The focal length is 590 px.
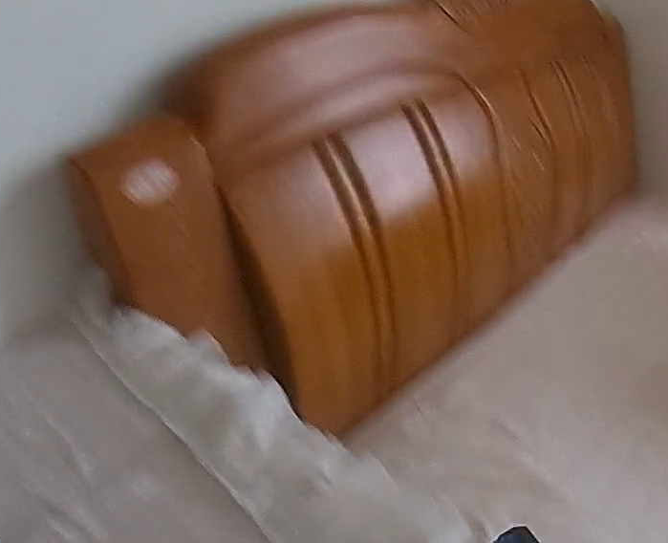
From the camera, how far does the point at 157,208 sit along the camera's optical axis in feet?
2.003

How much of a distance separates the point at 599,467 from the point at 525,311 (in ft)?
1.260

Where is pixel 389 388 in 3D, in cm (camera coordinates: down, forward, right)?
(18.0, 90.5, 8.8)

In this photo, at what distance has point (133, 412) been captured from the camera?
497mm

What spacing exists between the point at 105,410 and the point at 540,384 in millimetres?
707

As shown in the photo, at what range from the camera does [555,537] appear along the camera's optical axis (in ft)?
2.247

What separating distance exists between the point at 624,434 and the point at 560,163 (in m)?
0.564

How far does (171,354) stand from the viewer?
55.1 cm

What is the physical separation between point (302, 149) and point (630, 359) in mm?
695

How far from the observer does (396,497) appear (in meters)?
0.382

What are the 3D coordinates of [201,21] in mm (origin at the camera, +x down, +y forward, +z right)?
(-326, 698, -157)

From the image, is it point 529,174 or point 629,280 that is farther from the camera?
point 629,280

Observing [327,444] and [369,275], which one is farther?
[369,275]

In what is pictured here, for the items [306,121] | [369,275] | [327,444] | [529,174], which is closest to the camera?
[327,444]

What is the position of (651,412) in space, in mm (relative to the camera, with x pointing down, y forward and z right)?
(209, 866, 539)

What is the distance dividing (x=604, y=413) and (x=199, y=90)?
76.3cm

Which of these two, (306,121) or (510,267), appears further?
(510,267)

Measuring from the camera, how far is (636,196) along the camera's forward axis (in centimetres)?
153.1

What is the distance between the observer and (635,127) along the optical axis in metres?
1.526

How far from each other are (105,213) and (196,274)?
0.429ft

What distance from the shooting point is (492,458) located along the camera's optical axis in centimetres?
80.8

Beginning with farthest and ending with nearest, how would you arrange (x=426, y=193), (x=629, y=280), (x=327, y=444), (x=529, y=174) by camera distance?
(x=629, y=280) → (x=529, y=174) → (x=426, y=193) → (x=327, y=444)

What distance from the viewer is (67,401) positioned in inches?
20.32
